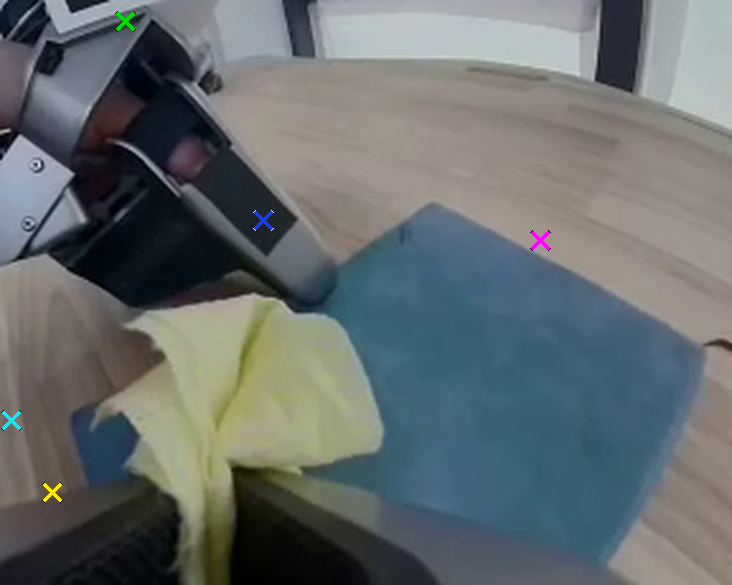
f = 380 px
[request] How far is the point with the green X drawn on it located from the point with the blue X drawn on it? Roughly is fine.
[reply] Roughly 9 cm
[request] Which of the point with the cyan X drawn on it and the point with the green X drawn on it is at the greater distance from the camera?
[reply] The point with the cyan X drawn on it
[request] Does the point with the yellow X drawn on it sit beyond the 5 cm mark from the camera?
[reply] Yes
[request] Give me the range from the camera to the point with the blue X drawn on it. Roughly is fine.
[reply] Roughly 14 cm
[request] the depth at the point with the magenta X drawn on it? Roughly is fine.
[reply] Roughly 22 cm
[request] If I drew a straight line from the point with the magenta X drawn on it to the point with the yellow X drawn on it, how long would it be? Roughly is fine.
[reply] Roughly 26 cm
